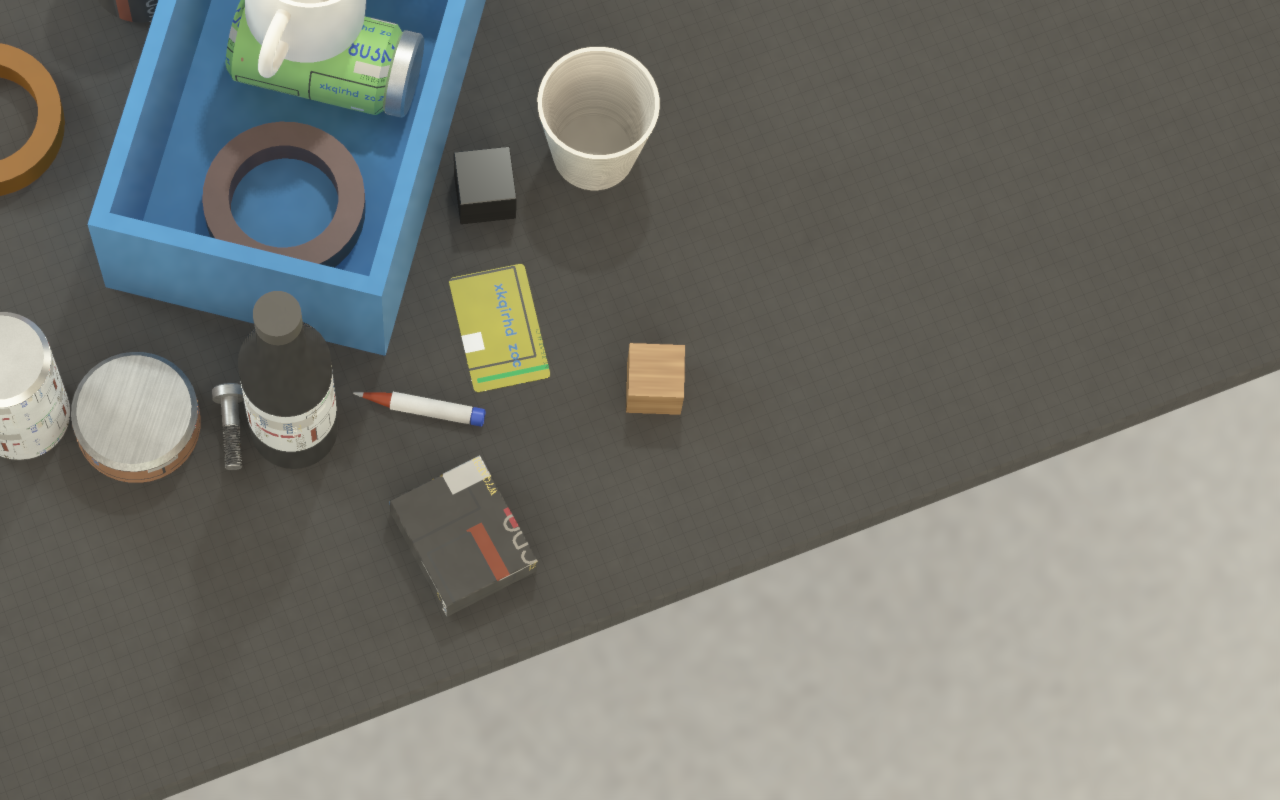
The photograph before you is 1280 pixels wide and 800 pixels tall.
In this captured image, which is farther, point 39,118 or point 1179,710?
point 1179,710

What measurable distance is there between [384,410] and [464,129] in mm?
216

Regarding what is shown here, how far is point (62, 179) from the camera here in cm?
235.7

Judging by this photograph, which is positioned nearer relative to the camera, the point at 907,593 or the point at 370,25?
the point at 370,25

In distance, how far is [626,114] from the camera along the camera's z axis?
2367mm

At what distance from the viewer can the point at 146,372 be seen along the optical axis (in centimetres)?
227.9

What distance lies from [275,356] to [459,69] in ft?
1.067

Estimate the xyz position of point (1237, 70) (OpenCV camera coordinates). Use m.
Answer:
(0.431, -0.238, 2.429)

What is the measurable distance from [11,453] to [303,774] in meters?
0.873

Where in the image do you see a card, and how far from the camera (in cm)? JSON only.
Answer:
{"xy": [499, 328], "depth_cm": 233.8}

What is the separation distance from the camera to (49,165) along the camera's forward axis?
2.357 meters

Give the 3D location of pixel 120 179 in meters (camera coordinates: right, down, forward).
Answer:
(-0.344, -0.146, 2.232)

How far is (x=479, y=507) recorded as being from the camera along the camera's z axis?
2.268 m

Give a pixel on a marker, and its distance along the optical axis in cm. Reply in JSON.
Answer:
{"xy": [427, 407], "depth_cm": 230.5}

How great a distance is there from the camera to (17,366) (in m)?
2.184

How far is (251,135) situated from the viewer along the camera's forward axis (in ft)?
7.694

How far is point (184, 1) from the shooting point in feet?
7.554

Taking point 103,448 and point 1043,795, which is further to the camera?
point 1043,795

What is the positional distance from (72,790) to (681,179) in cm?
59.9
